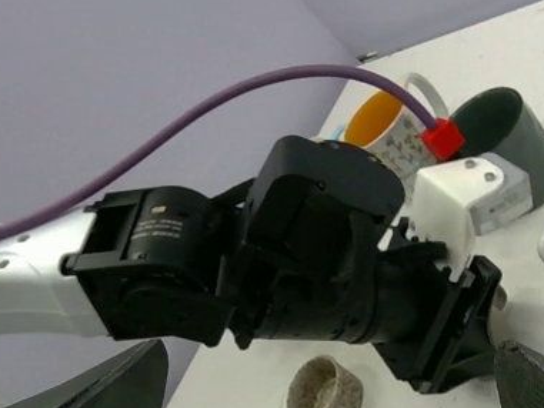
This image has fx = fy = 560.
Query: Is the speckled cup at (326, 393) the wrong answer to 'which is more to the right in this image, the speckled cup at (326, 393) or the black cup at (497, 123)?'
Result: yes
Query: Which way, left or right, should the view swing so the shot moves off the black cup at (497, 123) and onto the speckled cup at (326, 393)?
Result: left
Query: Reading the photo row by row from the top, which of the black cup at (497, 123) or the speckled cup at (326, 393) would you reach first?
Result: the black cup
